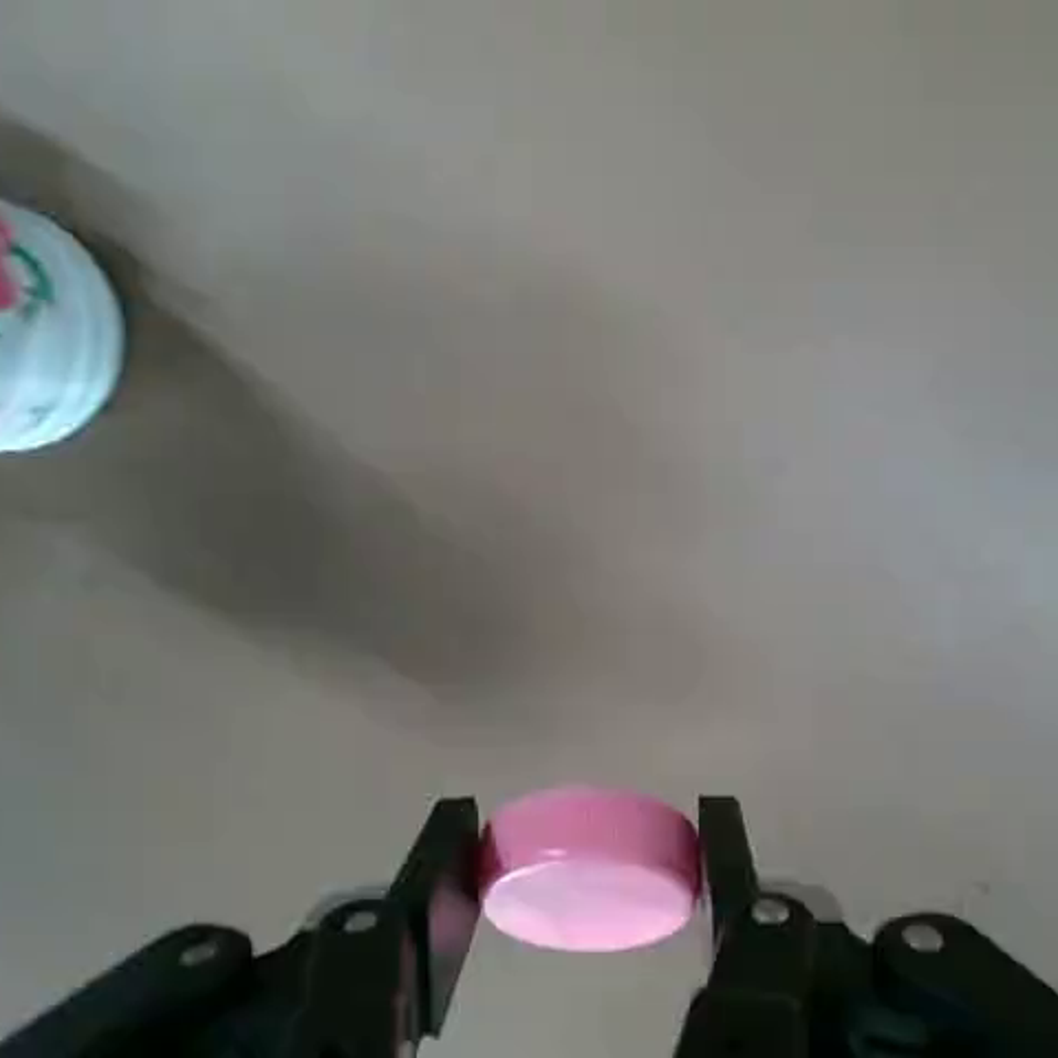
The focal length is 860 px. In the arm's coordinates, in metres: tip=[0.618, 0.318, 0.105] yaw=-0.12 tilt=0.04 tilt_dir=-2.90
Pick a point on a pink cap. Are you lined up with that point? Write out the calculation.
Pink cap: at (591, 867)
Going straight down, the gripper lands at: (593, 831)
Error right in the image ~ 0.002 m
Error up in the image ~ 0.002 m
Image right, in the arm's axes = (cos(yaw), sin(yaw)) = (cos(-0.12), sin(-0.12)) = (0.993, -0.120)
Image up, in the arm's axes = (-sin(yaw), cos(yaw)) = (0.120, 0.993)
Move = error right * image right + error up * image up = 0.002 * (0.993, -0.120) + 0.002 * (0.120, 0.993) = (0.002, 0.002) m
Target = tip + move = (0.618, 0.318) + (0.002, 0.002) = (0.620, 0.320) m
Distance to move = sqrt(0.002**2 + 0.002**2) = 0.003 m
Lined up (within 0.02 m)? 0.003 < 0.02, so yes
